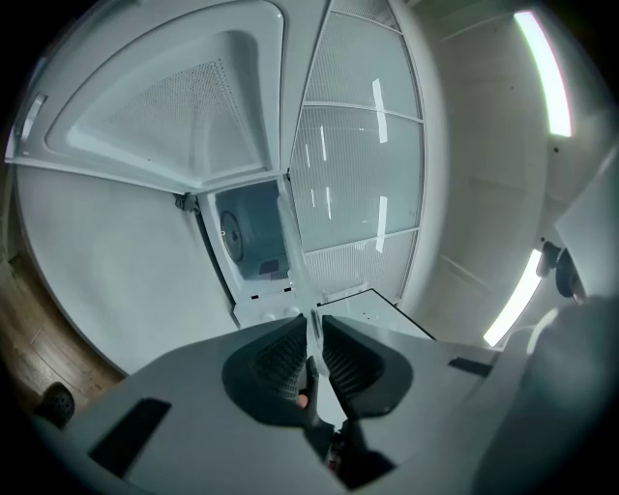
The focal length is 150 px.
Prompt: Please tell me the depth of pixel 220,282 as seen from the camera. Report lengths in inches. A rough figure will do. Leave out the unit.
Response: 15

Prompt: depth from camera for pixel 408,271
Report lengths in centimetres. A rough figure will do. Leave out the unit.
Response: 157

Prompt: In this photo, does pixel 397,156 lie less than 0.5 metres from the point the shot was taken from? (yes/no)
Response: no

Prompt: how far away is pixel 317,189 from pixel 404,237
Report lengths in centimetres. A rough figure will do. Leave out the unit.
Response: 104

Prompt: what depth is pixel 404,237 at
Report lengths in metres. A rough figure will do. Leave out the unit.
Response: 1.36

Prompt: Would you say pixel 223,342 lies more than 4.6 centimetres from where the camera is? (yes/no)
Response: yes

